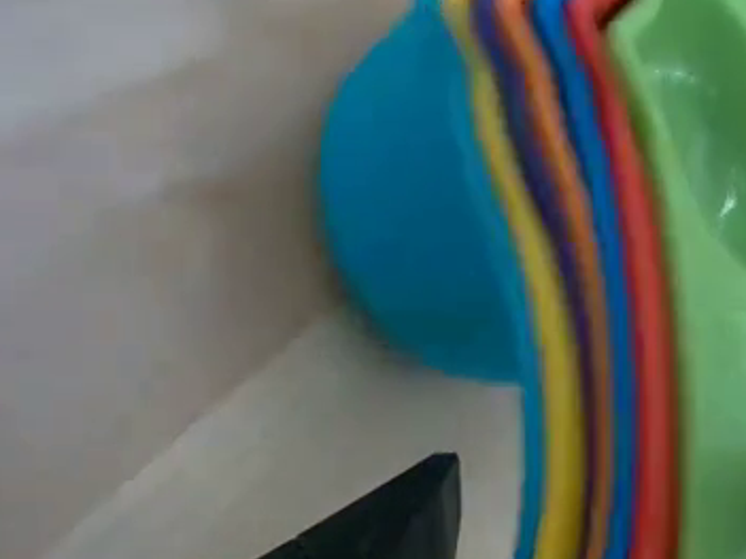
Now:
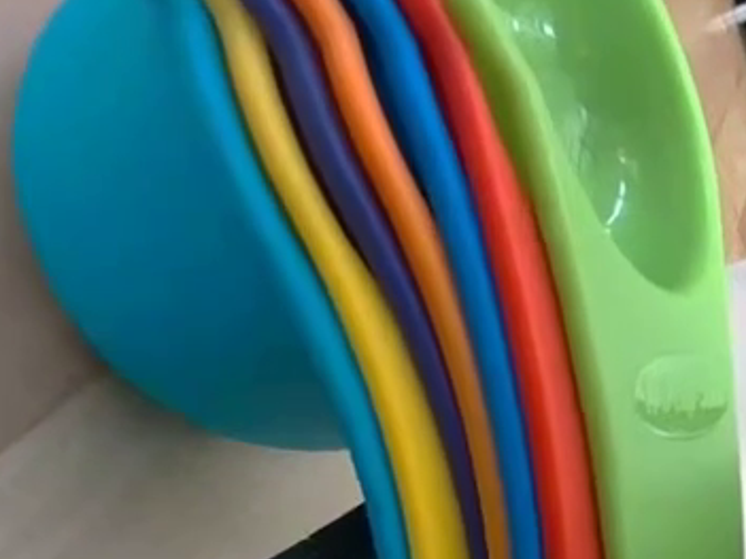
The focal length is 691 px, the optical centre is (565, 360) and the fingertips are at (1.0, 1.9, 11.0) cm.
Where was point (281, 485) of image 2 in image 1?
[466, 409]
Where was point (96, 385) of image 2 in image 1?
[340, 309]
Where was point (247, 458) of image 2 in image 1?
[442, 384]
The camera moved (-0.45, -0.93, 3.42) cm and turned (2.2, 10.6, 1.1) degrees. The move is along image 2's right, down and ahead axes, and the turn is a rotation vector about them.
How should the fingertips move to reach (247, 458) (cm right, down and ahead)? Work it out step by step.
Match in image 1: (442, 384)
Lens distortion: small
Without the rotation = (442, 384) rotated by (-2.2, -10.6, -1.1) degrees = (304, 416)
Shift in x = 304 - 247 = 57 px
Pixels from centre = 304 - 565 = -261 px
Depth = (focal length * move right - pixels from centre * move ahead) / shift = (691 * (-0.45) - (-261) * 3.42) / 57 = (-310.95 - (-892.62)) / 57 = 581.67 / 57 = 10.2 cm
Right of the camera = (x - centre x) * depth / focal length = (247 - 565) * 10.2 / 691 = -4.7 cm
Down from the camera = (y - centre y) * depth / focal length = (458 - 360) * 10.2 / 691 = 1.4 cm
From the fingertips = (right, down, depth) - fingertips = (-4.7, 1.4, 10.2) - (1.0, 1.9, 11.0) = (-5.7, -0.5, -0.8) cm
If I closed now, would that point be between the fingertips? no
